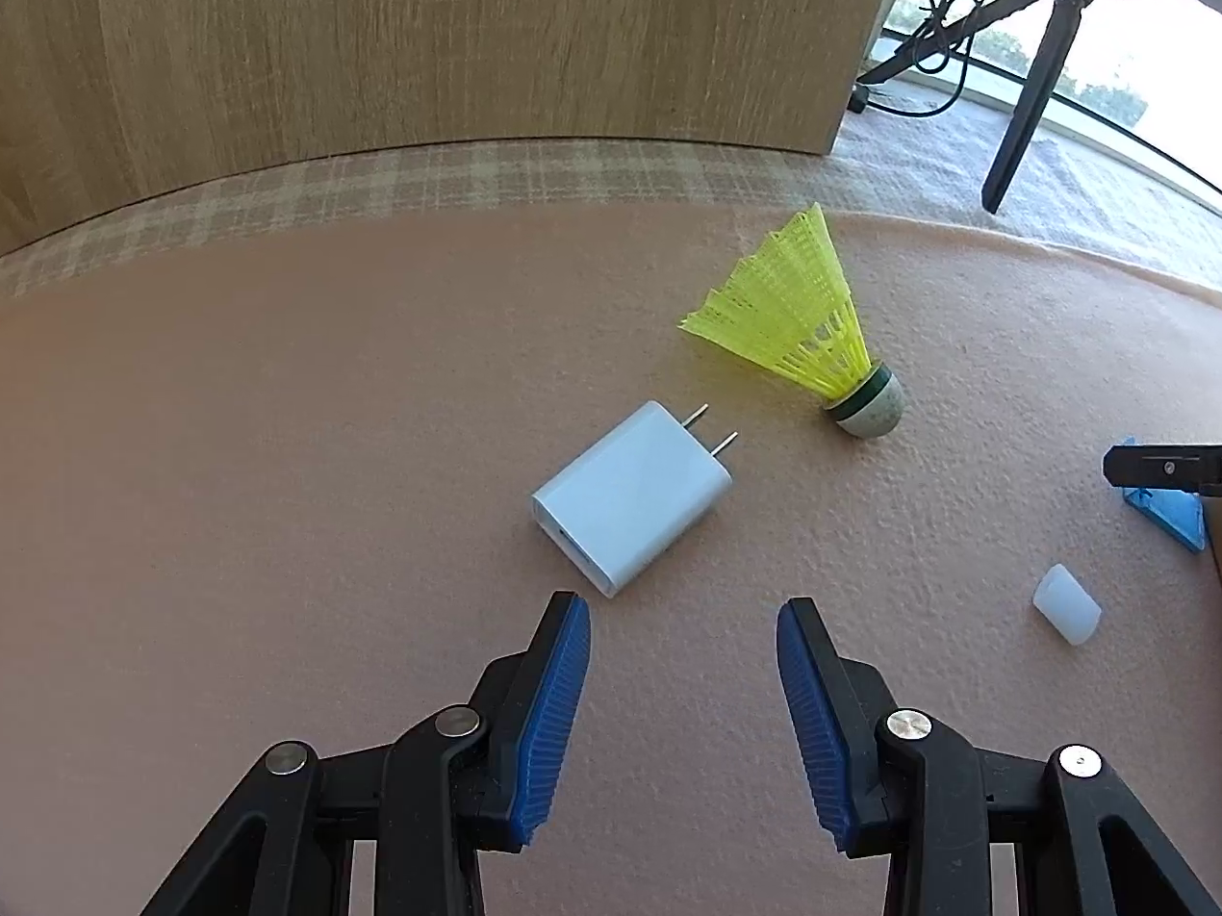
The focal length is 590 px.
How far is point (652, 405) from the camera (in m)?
0.173
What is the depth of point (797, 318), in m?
0.181
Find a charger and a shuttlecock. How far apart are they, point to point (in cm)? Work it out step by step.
Charger: pixel (645, 480), depth ≈ 16.2 cm
Shuttlecock: pixel (784, 311), depth ≈ 17.9 cm
Difference across the image ≈ 6.7 cm
Depth difference = 17.9 − 16.2 = 1.7 cm
Total distance = √(difference across the image² + depth difference²) = √(6.7² + 1.7²) = 6.9 cm
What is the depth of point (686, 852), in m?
0.140
